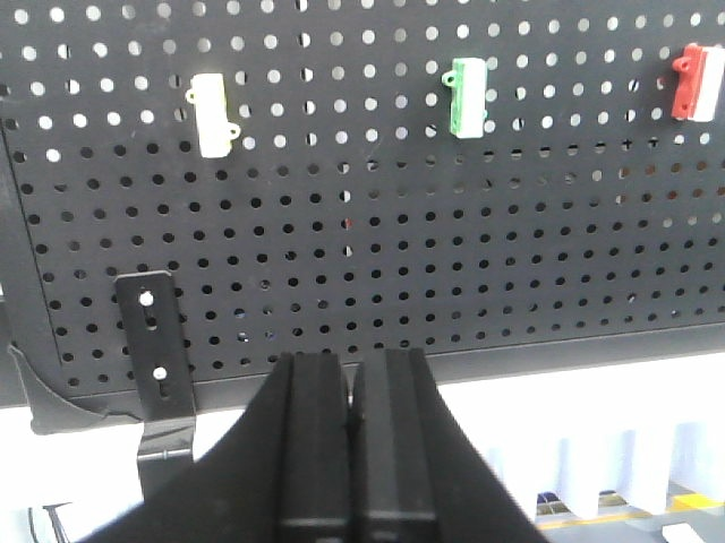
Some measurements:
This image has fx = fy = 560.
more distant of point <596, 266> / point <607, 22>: Point <596, 266>.
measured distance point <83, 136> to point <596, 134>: 11 in.
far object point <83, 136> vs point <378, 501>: Point <83, 136>.
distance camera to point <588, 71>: 12 in.
